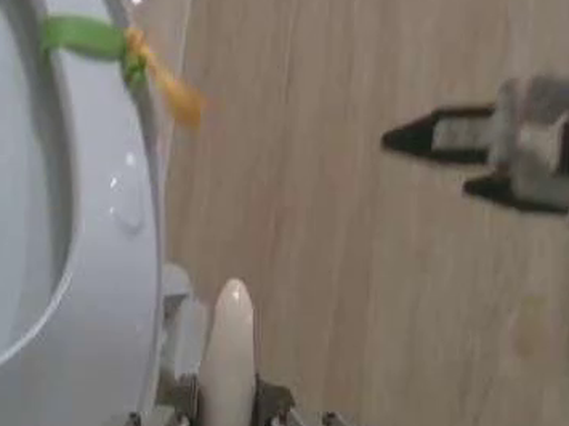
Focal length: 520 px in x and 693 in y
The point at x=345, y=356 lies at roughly 676 mm from the camera.
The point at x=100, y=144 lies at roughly 438 mm from the camera.
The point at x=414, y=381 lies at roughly 619 mm from the camera.
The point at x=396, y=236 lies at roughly 671 mm from the camera.
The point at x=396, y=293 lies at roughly 654 mm from the camera.
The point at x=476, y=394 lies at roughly 577 mm from the camera.
